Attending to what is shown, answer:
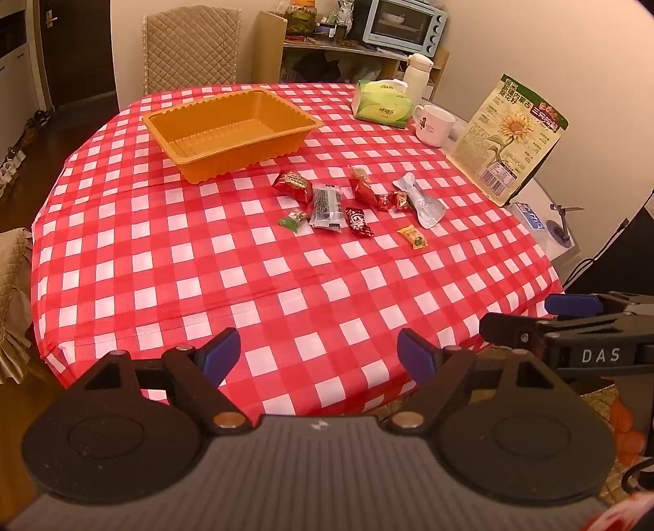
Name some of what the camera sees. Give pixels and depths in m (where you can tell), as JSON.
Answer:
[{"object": "tall sunflower-seed bag", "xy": [511, 139], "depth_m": 0.521}, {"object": "white flask", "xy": [417, 74], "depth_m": 0.680}, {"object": "green tissue pack", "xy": [382, 104], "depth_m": 0.647}, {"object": "red packet", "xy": [292, 186], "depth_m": 0.435}, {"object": "white mug", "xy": [433, 123], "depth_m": 0.623}, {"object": "clear-and-black packet", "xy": [327, 207]}]

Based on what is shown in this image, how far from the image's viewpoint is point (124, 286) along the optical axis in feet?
1.023

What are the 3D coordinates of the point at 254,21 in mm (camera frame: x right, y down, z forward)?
(-319, -1159, 1137)

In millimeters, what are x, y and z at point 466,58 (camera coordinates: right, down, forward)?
(729, -993, 1140)

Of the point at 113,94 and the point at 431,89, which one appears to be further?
the point at 113,94

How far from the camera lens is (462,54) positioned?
3.780 ft

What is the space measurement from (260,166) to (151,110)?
1.224 ft

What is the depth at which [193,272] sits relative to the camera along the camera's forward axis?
34.5 centimetres

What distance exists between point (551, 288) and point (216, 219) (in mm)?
603

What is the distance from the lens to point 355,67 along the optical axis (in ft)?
4.747

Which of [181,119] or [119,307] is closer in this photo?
[119,307]

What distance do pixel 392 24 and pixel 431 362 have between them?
5.202 feet

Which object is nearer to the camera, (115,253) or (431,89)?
(115,253)

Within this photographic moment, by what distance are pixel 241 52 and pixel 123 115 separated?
992mm

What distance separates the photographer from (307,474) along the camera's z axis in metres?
0.045

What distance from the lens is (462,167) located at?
2.054 feet

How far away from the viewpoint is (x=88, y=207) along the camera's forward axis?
364mm

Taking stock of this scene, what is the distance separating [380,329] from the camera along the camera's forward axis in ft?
1.129
